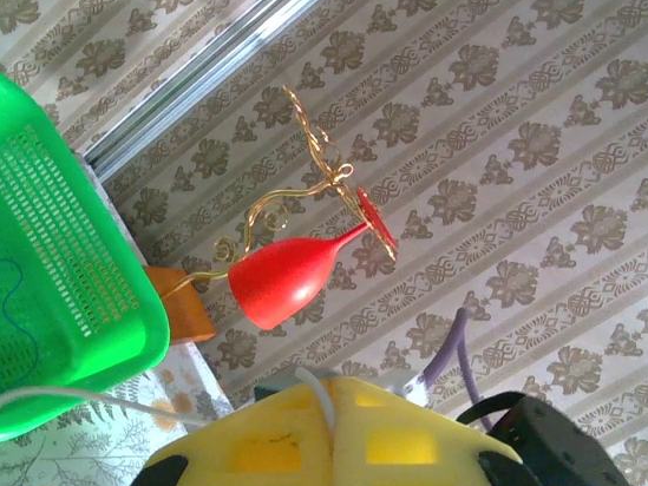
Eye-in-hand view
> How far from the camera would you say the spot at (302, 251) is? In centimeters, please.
It's roughly 48.2 centimeters from the lens.
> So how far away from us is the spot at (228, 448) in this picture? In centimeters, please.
The spot at (228, 448) sits about 6.8 centimeters away.
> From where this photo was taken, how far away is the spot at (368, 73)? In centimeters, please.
The depth is 68.4 centimeters.
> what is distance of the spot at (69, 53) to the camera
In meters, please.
It's roughly 0.571 meters from the lens.
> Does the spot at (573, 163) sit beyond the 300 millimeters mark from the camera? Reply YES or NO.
YES
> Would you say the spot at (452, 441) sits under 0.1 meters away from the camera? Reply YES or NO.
YES
